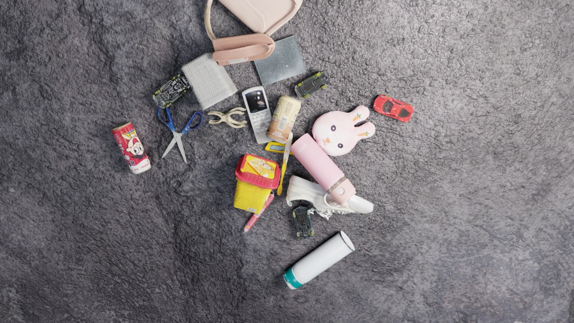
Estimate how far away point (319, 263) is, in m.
1.16
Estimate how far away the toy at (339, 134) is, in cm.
107.2
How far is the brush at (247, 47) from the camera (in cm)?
95.1
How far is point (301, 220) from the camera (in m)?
1.15
